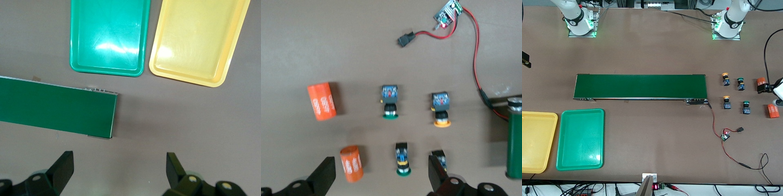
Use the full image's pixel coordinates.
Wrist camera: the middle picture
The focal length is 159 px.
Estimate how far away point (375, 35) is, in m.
0.35
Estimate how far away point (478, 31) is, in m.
0.34
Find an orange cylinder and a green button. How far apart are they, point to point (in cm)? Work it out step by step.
Orange cylinder: pixel (351, 163), depth ≈ 38.6 cm
Green button: pixel (402, 159), depth ≈ 38.3 cm
Offset in the image plane ≈ 12.5 cm
Depth offset = 38.6 - 38.3 = 0.3 cm
Total distance = √(offset in the image plane² + depth offset²) = √(12.5² + 0.3²) = 12.5 cm
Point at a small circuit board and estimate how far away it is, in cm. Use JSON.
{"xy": [448, 14], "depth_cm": 32.4}
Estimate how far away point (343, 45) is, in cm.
35.9
